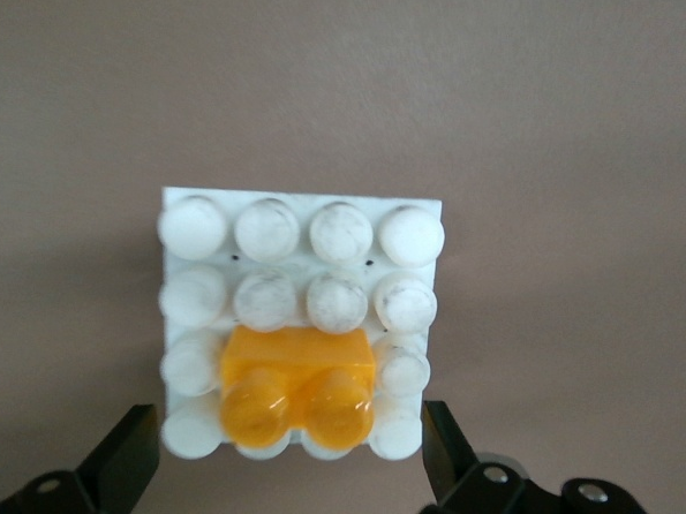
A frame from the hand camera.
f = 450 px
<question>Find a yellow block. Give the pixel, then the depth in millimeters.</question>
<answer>295,386, 156 mm</answer>
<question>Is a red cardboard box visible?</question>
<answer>no</answer>
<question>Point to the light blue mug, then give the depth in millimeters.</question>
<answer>no light blue mug in view</answer>
